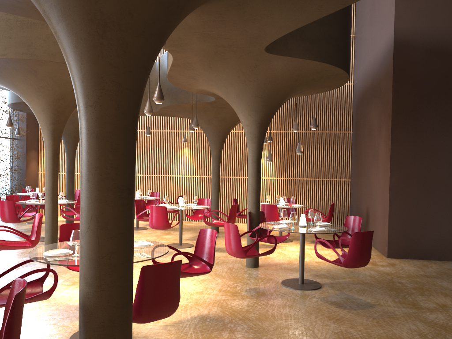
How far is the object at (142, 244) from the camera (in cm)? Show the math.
Edges: (133, 245), (152, 244)
Actual size ≈ 25.8 cm
Size in the image = √((152 − 133)² + (245 − 244)²) = 19 px
Focal length ≈ 390 px
Distance = focal length × actual size / size in the image = 390 × 25.8 / 19 = 529.6 cm
